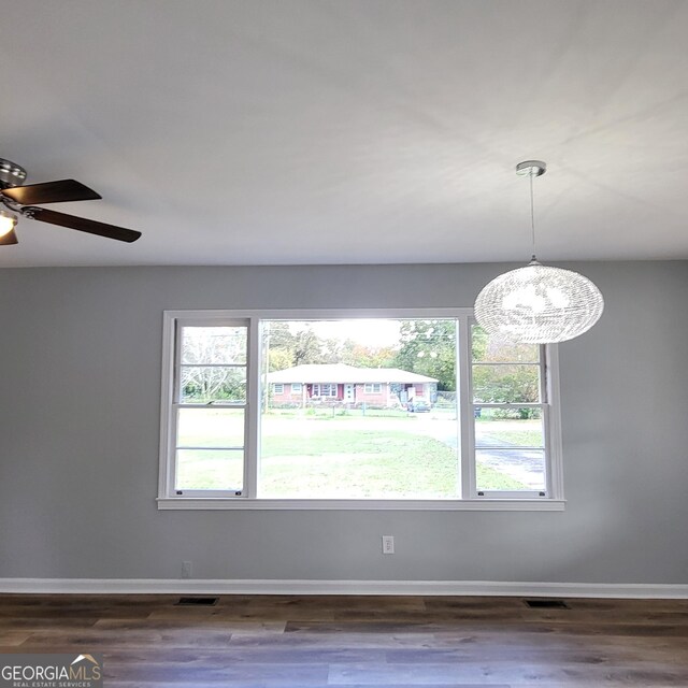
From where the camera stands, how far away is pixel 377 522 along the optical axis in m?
3.62

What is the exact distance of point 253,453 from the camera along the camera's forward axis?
12.2 ft

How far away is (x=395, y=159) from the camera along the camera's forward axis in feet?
6.68

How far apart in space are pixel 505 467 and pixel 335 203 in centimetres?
243

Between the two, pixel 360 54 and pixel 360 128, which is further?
pixel 360 128

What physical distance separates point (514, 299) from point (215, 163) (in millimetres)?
1415

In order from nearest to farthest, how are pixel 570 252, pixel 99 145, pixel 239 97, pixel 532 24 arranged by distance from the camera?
pixel 532 24
pixel 239 97
pixel 99 145
pixel 570 252

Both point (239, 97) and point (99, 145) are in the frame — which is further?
point (99, 145)

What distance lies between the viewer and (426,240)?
317 centimetres

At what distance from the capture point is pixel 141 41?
135cm

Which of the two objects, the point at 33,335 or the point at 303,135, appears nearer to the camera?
the point at 303,135

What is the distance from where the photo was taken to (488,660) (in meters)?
2.71

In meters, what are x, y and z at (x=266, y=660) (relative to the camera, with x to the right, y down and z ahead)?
(-0.44, 1.79, 2.72)

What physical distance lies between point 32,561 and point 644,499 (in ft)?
15.1

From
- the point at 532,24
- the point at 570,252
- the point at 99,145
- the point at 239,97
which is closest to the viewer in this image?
the point at 532,24

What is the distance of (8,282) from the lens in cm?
383

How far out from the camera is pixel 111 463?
3697 mm

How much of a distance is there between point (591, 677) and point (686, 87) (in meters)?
2.80

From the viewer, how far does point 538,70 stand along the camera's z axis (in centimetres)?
147

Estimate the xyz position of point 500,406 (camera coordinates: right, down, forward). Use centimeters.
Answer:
(121, 49, 374)

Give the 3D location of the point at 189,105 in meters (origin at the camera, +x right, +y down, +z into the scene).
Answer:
(-0.53, -0.82, 1.66)

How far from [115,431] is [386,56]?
11.0ft

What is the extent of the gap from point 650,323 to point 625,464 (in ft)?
3.57
